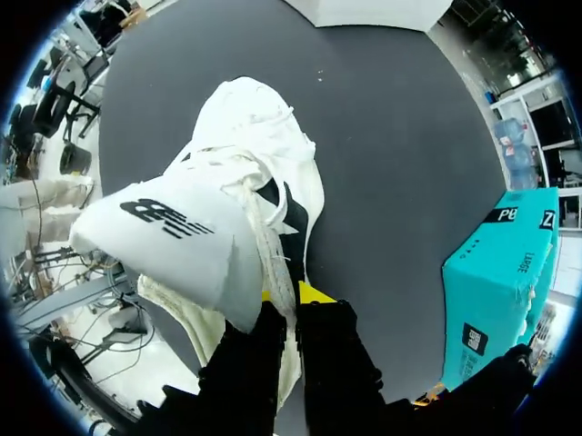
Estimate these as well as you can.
> So how far away from us is the spot at pixel (453, 247) in this picture (centimetres)?
roughly 20.5 cm
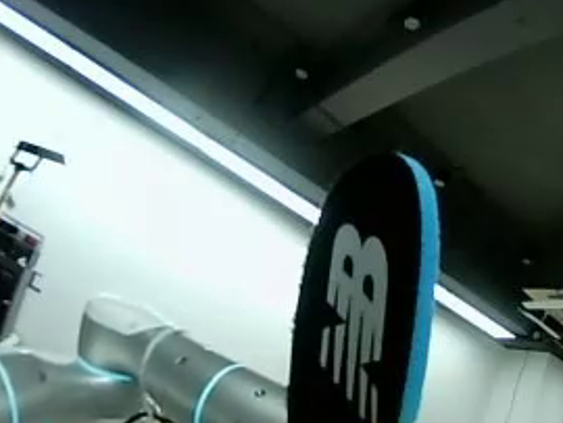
> So how far away from us is the spot at pixel (88, 103) in this picture (centimetres)?
roughly 313.0 cm
